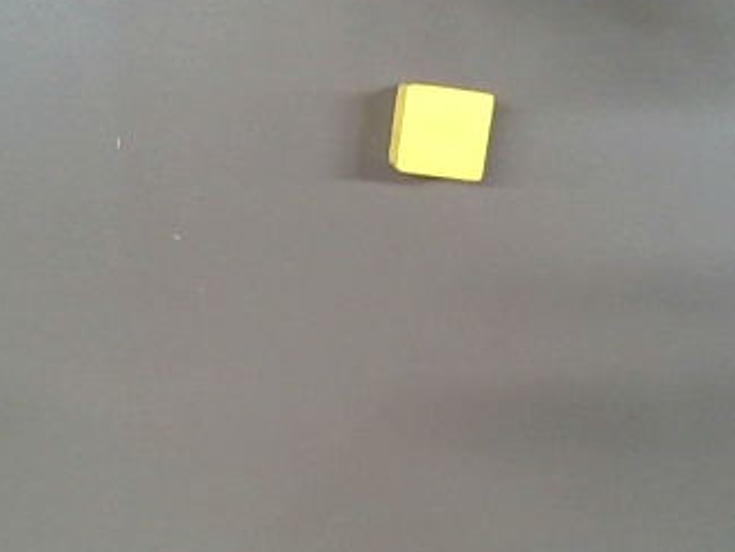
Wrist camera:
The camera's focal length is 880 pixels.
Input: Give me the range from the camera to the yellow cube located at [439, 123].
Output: approx. 49.2 centimeters
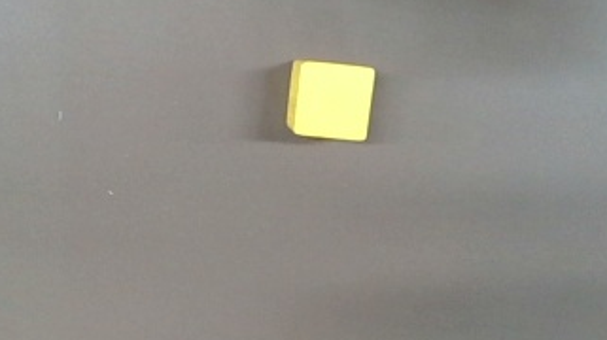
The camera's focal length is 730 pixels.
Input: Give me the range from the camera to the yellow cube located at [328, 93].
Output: approx. 48.9 centimeters
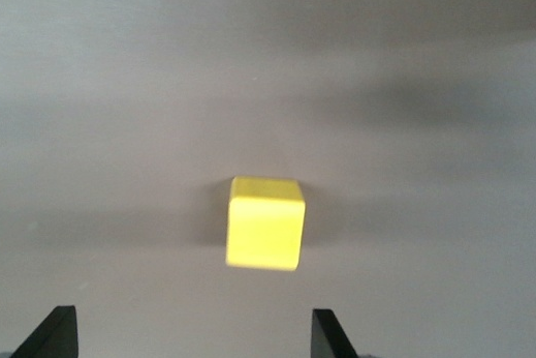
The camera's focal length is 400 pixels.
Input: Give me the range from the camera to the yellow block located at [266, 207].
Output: approx. 26.6 centimeters
